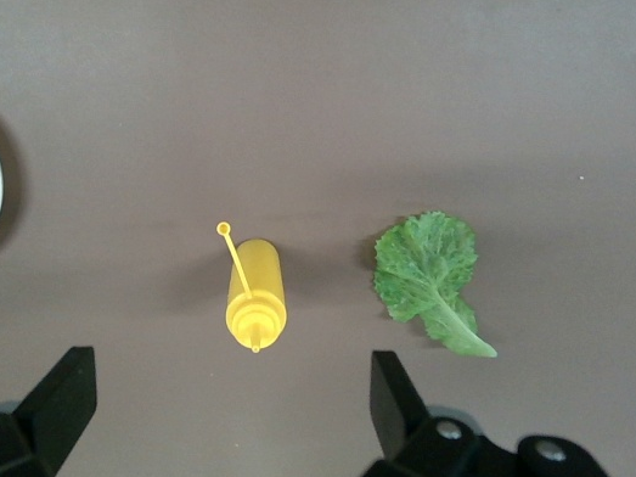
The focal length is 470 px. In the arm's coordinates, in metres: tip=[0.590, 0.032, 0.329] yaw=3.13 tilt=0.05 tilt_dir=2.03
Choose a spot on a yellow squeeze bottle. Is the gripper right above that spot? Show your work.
Yellow squeeze bottle: pixel (255, 297)
Where the gripper would land: (246, 195)
Gap right in the picture ~ 0.008 m
Gap up in the picture ~ -0.057 m
Picture right, in the arm's axes = (cos(yaw), sin(yaw)) = (cos(3.13), sin(3.13)) = (-1.000, 0.012)
Picture up, in the arm's axes = (-sin(yaw), cos(yaw)) = (-0.012, -1.000)
Move = gap right * picture right + gap up * picture up = 0.008 * (-1.000, 0.012) + (-0.057) * (-0.012, -1.000) = (-0.007, 0.057) m
Target = tip + move = (0.590, 0.032) + (-0.007, 0.057) = (0.583, 0.089) m
Distance to move = sqrt((-0.007)**2 + 0.057**2) = 0.057 m
Lined up (within 0.02 m)? 0.057 >= 0.02, so no
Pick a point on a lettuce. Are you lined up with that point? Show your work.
Lettuce: pixel (426, 254)
Where the gripper would land: (246, 195)
Gap right in the picture ~ 0.187 m
Gap up in the picture ~ -0.065 m
Picture right, in the arm's axes = (cos(yaw), sin(yaw)) = (cos(3.13), sin(3.13)) = (-1.000, 0.012)
Picture up, in the arm's axes = (-sin(yaw), cos(yaw)) = (-0.012, -1.000)
Move = gap right * picture right + gap up * picture up = 0.187 * (-1.000, 0.012) + (-0.065) * (-0.012, -1.000) = (-0.186, 0.067) m
Target = tip + move = (0.590, 0.032) + (-0.186, 0.067) = (0.404, 0.099) m
Distance to move = sqrt((-0.186)**2 + 0.067**2) = 0.198 m
Lined up (within 0.02 m)? 0.198 >= 0.02, so no
